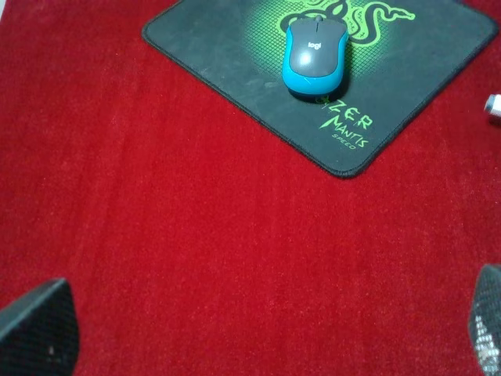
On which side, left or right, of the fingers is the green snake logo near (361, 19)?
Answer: right
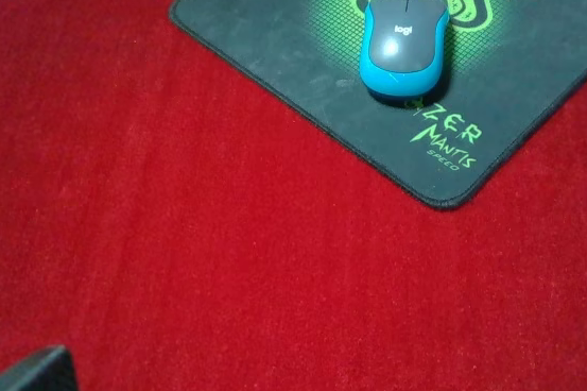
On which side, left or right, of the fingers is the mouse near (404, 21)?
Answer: right
